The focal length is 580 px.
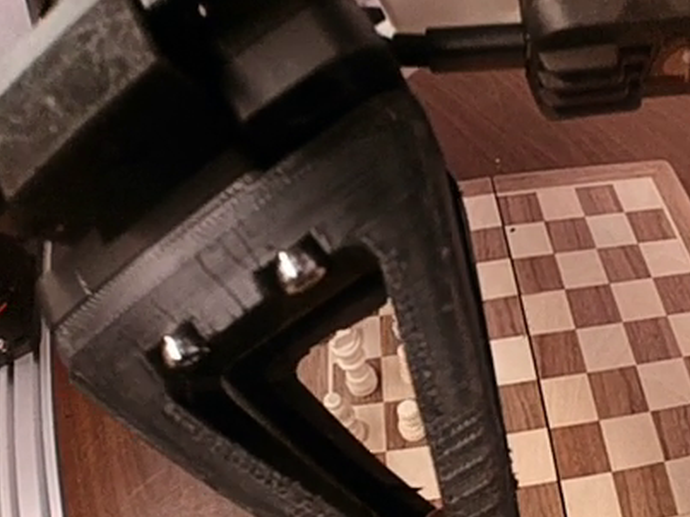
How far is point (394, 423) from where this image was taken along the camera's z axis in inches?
12.21

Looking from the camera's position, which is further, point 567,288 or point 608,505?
point 567,288

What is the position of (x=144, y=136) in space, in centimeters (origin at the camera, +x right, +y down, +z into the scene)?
(-2.5, -1.5, 6.9)

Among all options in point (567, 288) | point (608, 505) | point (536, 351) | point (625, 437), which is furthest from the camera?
point (567, 288)

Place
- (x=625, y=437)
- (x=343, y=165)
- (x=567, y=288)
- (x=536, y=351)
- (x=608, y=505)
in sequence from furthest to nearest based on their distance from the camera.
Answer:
(x=567, y=288), (x=536, y=351), (x=625, y=437), (x=608, y=505), (x=343, y=165)

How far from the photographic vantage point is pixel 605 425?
277 mm

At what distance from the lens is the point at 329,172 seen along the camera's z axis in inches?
2.92

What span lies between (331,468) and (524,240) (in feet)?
0.997

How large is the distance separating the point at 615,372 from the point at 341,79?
0.286 m

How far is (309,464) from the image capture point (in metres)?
0.091

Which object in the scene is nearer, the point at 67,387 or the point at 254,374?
the point at 254,374

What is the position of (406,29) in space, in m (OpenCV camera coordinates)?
(0.010, -0.042, 0.101)

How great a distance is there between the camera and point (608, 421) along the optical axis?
27.8cm

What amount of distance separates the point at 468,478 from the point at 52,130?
72 mm

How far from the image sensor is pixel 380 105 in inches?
2.89

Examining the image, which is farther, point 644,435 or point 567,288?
point 567,288

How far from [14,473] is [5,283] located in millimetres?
189

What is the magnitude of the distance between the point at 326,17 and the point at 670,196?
1.276 ft

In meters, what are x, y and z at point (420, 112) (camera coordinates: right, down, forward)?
(0.010, -0.019, 0.074)

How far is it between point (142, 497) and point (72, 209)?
1.066ft

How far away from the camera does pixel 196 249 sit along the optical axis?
7.8 centimetres

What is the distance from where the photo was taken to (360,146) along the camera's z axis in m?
0.073

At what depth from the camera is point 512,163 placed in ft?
1.544
